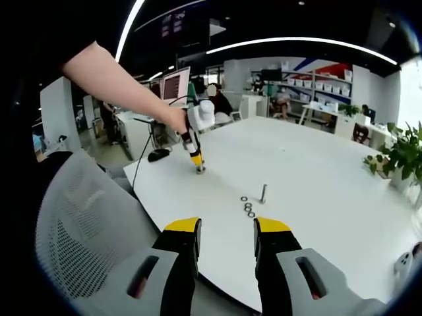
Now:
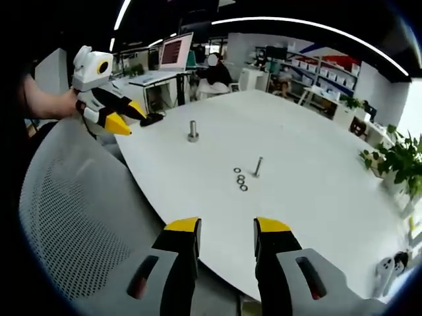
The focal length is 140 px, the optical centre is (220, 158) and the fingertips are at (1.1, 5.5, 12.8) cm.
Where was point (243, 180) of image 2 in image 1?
[250, 207]
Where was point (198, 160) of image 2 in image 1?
[206, 192]
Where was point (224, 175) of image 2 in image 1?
[231, 204]
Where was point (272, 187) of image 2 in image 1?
[278, 210]
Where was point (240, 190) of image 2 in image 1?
[248, 217]
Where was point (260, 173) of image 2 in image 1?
[266, 199]
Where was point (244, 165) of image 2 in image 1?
[250, 193]
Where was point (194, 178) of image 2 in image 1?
[203, 208]
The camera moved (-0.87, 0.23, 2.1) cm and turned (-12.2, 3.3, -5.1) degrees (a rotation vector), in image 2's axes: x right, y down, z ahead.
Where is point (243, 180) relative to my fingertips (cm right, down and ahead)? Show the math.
Match in image 1: (250, 207)
Lens distortion: small
With the camera's turn undone = (250, 207) rotated by (12.2, -3.3, 5.1) degrees = (237, 177)
Shift in x = 237 - 243 = -6 px, too small to triangulate
Depth ~ 33.6 cm
Right of the camera = (x - centre x) * depth / focal length = (243 - 220) * 33.6 / 140 = 5.5 cm
Down from the camera = (y - centre y) * depth / focal length = (180 - 158) * 33.6 / 140 = 5.3 cm
From the fingertips = (right, down, depth) - fingertips = (5.5, 5.3, 33.6) - (1.1, 5.5, 12.8) = (4.4, -0.2, 20.8) cm
Between the fingers? no
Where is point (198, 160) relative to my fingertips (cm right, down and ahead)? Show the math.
Match in image 1: (206, 192)
Lens distortion: small
With the camera's turn undone = (206, 192) rotated by (12.2, -3.3, 5.1) degrees = (197, 160)
Shift in x = 197 - 198 = -1 px, too small to triangulate
Depth ~ 38.2 cm
Right of the camera = (x - centre x) * depth / focal length = (198 - 220) * 38.2 / 140 = -6.0 cm
Down from the camera = (y - centre y) * depth / focal length = (160 - 158) * 38.2 / 140 = 0.5 cm
From the fingertips = (right, down, depth) - fingertips = (-6.0, 0.5, 38.2) - (1.1, 5.5, 12.8) = (-7.1, -5.0, 25.4) cm
Between the fingers? no
